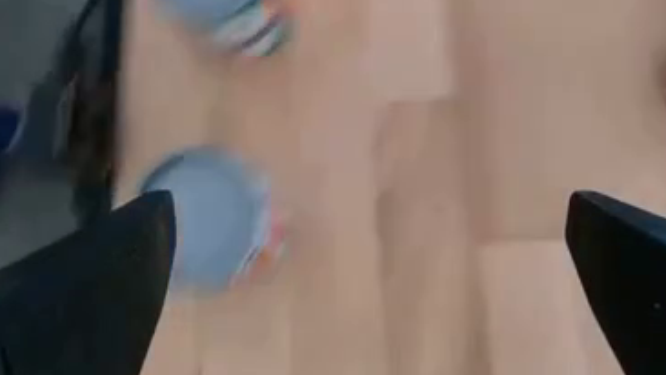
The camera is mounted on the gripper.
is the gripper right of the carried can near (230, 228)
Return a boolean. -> True
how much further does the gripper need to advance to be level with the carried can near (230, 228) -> Approx. 5.2 in.
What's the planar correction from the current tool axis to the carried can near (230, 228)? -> Left 2.0 in, down 3.4 in.
